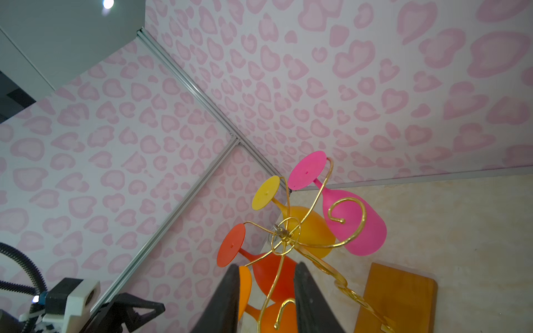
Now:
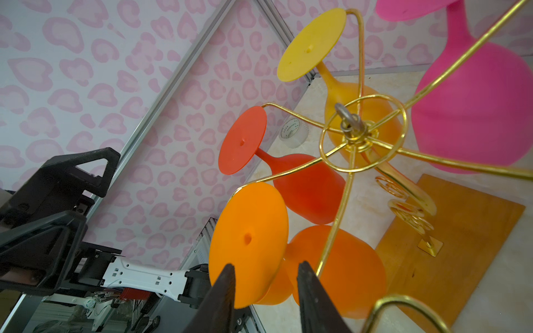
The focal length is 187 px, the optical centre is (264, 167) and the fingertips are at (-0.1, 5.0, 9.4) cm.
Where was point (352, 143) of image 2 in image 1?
[284, 240]
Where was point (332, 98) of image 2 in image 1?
[284, 215]
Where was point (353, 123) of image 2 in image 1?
[278, 232]
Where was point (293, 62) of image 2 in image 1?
[259, 199]
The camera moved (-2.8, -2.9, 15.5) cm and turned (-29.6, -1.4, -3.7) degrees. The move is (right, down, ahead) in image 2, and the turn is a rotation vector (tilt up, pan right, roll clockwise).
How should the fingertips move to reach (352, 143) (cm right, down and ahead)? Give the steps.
Match in image 1: (284, 240)
Lens distortion: small
With the camera's turn undone = (284, 240) rotated by (29.6, 1.4, 3.7) degrees = (286, 141)
Shift in x = 286 − 352 = -66 px
Pixels from centre = 286 − 264 = 22 px
Depth = (focal length × move right − pixels from centre × move ahead) ÷ shift = (187 × (-2.8) − 22 × 15.5) ÷ (-66) = (-523.6 − 341) ÷ (-66) = -864.6 ÷ (-66) = 13.1 cm
Right of the camera = (x − centre x) × depth ÷ focal length = (352 − 264) × 13.1 ÷ 187 = 6.2 cm
Down from the camera = (y − centre y) × depth ÷ focal length = (143 − 167) × 13.1 ÷ 187 = -1.7 cm
Offset = (right, down, depth) − fingertips = (6.2, -1.7, 13.1) − (-0.1, 5.0, 9.4) = (6.3, -6.7, 3.7) cm
Between the fingers? no
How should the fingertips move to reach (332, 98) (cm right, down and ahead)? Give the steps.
Match in image 1: (284, 215)
Lens distortion: small
With the camera's turn undone = (284, 215) rotated by (29.6, 1.4, 3.7) degrees = (289, 118)
Shift in x = 289 − 332 = -43 px
Pixels from centre = 289 − 264 = 25 px
Depth = (focal length × move right − pixels from centre × move ahead) ÷ shift = (187 × (-2.8) − 25 × 15.5) ÷ (-43) = (-523.6 − 387.5) ÷ (-43) = -911.1 ÷ (-43) = 21.2 cm
Right of the camera ≈ 7.7 cm
Down from the camera ≈ -7.4 cm
Offset = (right, down, depth) − fingertips = (7.7, -7.4, 21.2) − (-0.1, 5.0, 9.4) = (7.8, -12.4, 11.8) cm
Between the fingers? no
